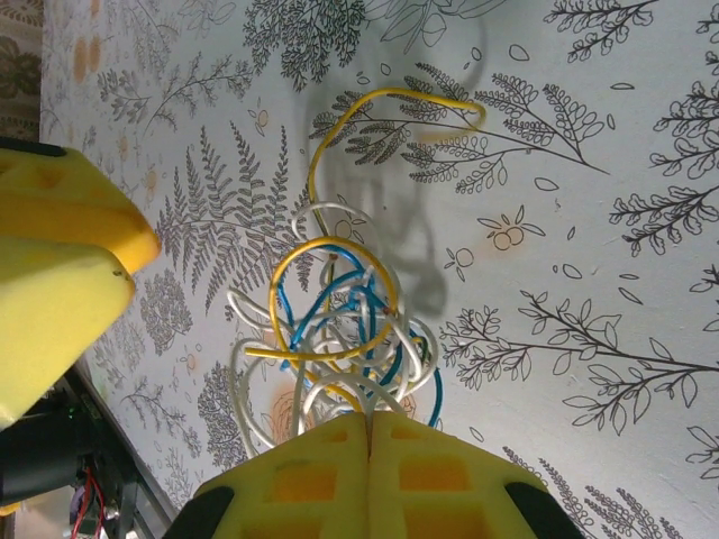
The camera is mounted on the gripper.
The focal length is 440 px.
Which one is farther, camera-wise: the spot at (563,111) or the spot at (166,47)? The spot at (166,47)
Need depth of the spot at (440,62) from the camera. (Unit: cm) Approx. 13.4 cm
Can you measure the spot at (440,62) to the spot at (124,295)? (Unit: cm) Approx. 11.1 cm
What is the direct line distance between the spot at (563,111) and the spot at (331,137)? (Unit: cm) Approx. 8.3 cm
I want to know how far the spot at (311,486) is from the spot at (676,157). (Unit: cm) Approx. 10.0 cm
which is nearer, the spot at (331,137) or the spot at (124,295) The spot at (124,295)
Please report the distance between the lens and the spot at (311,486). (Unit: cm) Approx. 7.0 cm
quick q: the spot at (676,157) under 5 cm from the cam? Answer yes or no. No
